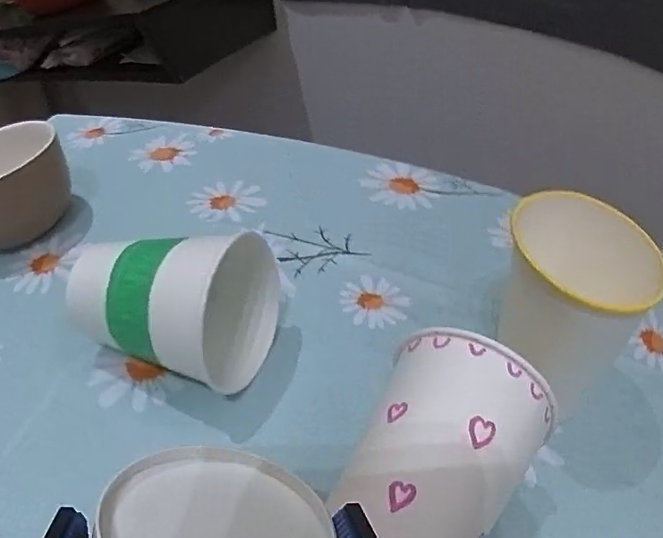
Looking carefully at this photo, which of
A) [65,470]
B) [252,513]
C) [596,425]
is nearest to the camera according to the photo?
[252,513]

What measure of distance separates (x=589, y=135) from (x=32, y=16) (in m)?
0.962

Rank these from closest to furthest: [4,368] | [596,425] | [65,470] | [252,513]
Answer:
[252,513] → [65,470] → [596,425] → [4,368]

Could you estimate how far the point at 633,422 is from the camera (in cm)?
25.3

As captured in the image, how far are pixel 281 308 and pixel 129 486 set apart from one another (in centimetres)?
20.2

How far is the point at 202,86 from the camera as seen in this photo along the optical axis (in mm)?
1131

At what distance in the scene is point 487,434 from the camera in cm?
17.5

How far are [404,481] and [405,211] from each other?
244mm

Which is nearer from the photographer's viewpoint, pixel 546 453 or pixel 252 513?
pixel 252 513

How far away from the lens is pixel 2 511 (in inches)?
7.99

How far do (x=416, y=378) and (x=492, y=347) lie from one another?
3.0cm

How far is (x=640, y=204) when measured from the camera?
2.758 feet

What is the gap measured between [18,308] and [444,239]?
0.916 feet

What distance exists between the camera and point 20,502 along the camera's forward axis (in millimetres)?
208

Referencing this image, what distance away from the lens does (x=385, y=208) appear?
1.262 feet

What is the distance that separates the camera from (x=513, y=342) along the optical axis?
22.9cm

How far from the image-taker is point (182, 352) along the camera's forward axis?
0.750 feet

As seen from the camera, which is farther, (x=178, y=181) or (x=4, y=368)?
(x=178, y=181)

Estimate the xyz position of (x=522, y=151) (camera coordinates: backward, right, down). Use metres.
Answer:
(-0.904, 0.336, -0.211)

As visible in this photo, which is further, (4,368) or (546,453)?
(4,368)

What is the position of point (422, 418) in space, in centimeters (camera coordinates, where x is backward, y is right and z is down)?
(-18.0, 3.2, 4.9)

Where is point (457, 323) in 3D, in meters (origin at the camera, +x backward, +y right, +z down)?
(-0.301, 0.071, 0.028)

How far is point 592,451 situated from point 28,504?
27.4 centimetres
